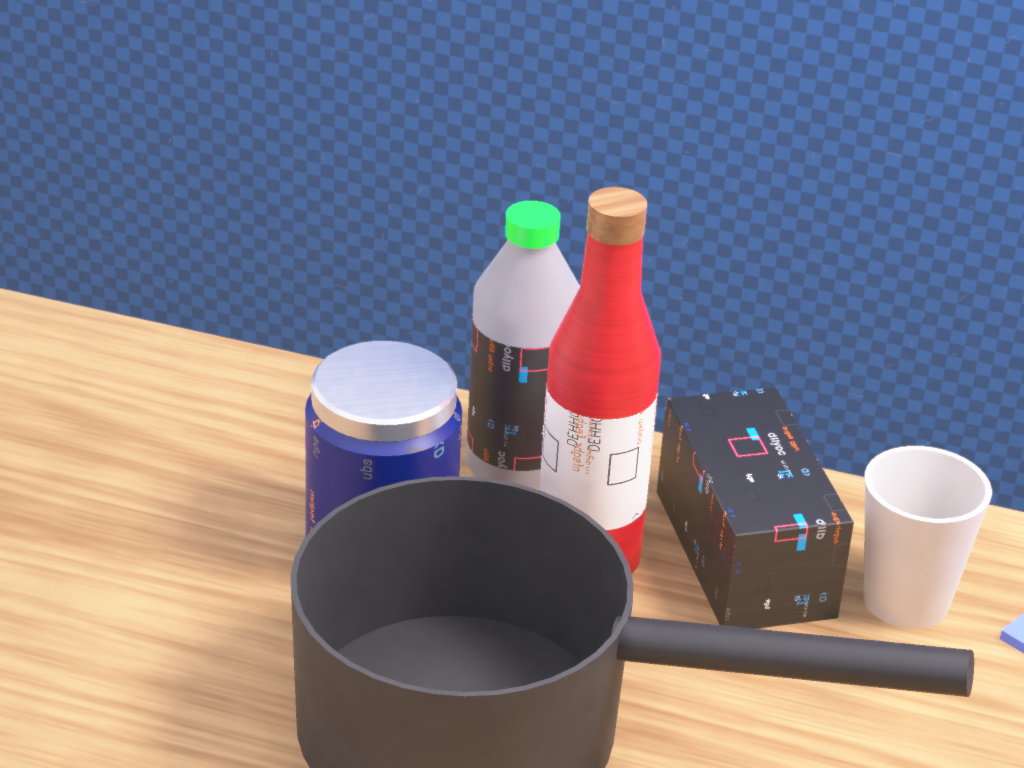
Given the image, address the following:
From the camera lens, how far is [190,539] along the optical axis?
132.7 cm

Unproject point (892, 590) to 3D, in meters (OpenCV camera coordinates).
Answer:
(0.208, 0.113, 1.279)

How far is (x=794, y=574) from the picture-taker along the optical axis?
1.269 metres

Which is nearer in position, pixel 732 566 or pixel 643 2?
pixel 732 566

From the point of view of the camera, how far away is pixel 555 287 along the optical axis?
51.73 inches

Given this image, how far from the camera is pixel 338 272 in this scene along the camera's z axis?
6.144 feet

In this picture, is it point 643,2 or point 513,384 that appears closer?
point 513,384

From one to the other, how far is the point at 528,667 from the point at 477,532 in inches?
3.02

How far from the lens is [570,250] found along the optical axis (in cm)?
179.5

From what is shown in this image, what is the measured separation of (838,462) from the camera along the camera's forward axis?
182.6 centimetres

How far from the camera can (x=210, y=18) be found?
178.0 centimetres

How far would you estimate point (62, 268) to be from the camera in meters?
1.956

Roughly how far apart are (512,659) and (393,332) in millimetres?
672

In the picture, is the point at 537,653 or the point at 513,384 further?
the point at 513,384

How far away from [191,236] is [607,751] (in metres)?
0.833

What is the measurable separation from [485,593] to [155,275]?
29.43 inches

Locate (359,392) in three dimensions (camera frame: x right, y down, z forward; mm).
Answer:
(-82, 5, 1256)
